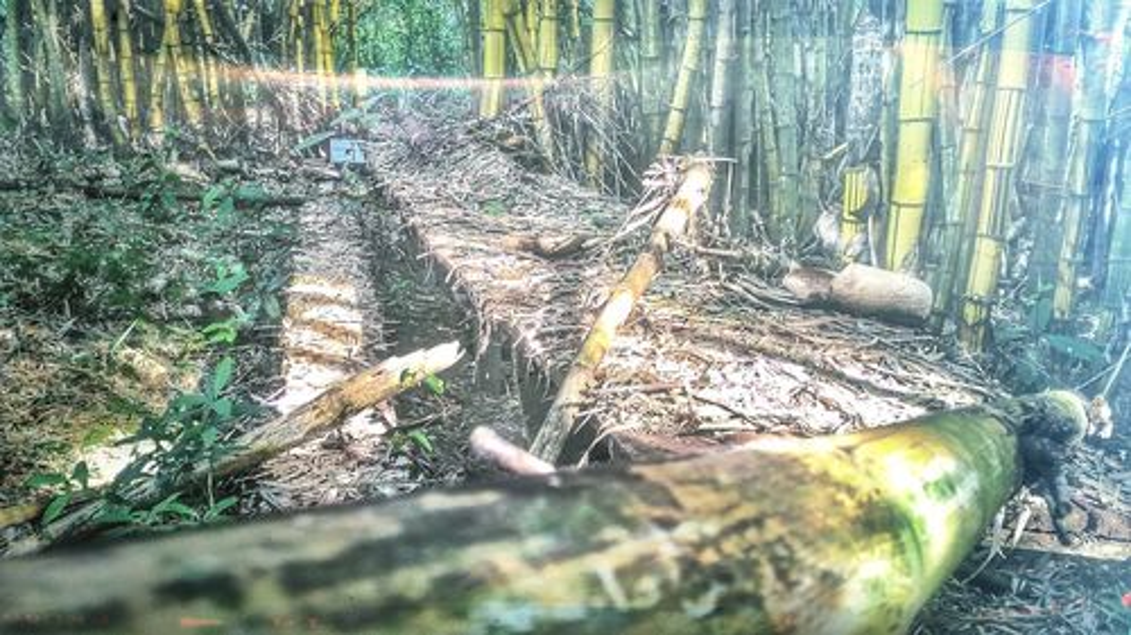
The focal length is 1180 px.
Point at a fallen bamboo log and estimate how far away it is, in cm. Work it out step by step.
Position in the image: (618, 312)
Endpoints: (537, 455), (706, 163)
Size in pixels = sqrt((706 - 537)^2 + (455 - 163)^2) = 337 px
Physical size: about 109.8 cm
Distance = focal length * physical size / size in pixels = 1180 * 109.8 / 337 = 384.5 cm
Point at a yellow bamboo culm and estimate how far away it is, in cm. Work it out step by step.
Position in the image: (853, 209)
Endpoints: (847, 261), (858, 166)
Size in pixels = sqrt((858 - 847)^2 + (261 - 166)^2) = 96 px
Physical size: about 38.2 cm
Distance = focal length * physical size / size in pixels = 1180 * 38.2 / 96 = 469.5 cm
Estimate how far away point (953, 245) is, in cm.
427.0
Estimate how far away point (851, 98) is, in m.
4.92
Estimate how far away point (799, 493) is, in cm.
233.7
